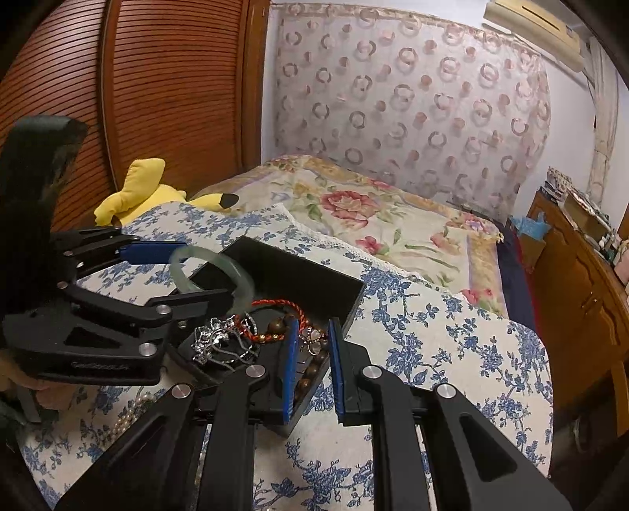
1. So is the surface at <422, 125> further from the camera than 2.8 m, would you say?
no
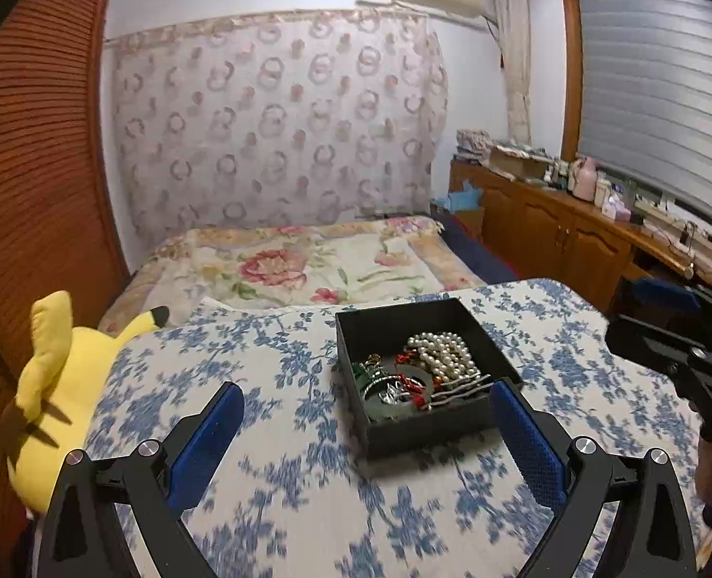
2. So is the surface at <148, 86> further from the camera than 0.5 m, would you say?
yes
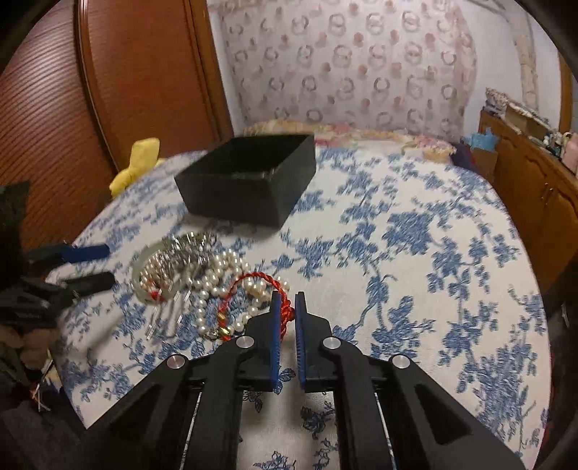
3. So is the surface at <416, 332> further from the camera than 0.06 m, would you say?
yes
